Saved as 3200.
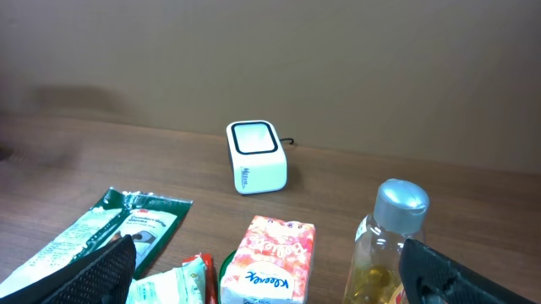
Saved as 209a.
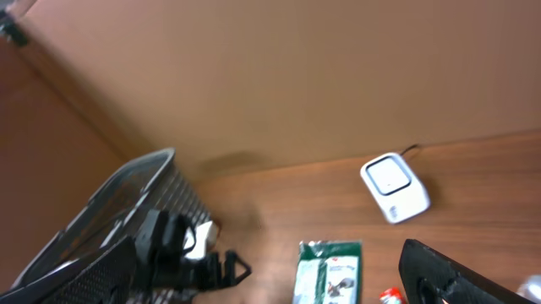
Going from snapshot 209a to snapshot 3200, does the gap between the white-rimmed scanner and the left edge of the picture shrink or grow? Shrink.
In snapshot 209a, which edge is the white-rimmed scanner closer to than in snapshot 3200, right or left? Right.
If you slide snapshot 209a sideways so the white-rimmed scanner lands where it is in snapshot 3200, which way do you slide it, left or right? Left.
